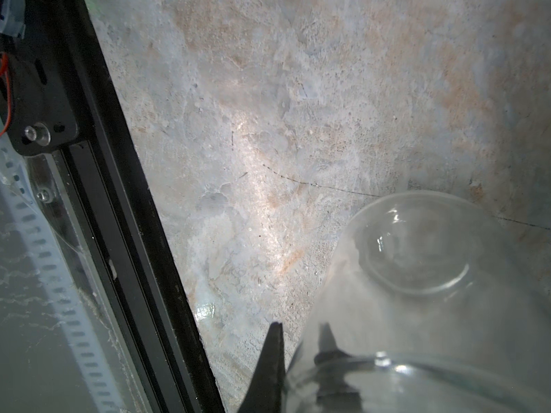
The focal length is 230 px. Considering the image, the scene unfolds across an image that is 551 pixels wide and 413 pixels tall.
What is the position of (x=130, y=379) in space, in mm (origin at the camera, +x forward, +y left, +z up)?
(237, 135, -152)

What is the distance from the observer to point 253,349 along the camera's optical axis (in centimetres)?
19.2

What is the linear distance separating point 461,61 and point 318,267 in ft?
0.457

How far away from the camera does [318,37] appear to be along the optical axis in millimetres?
133

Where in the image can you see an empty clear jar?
(419, 257)

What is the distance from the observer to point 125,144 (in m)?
0.187

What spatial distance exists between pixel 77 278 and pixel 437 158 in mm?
299

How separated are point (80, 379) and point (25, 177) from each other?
0.191 meters

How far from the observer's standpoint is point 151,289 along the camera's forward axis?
0.680 feet

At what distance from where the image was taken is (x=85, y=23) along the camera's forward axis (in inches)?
6.97

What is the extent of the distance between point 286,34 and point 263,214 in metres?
0.106

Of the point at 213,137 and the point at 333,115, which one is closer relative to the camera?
the point at 333,115

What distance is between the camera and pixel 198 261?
189 mm

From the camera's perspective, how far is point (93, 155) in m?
0.192

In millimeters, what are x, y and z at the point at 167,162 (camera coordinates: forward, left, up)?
(179, 77, 30)

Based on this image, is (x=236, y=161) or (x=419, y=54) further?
(x=236, y=161)

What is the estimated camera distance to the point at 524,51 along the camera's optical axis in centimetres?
10.2
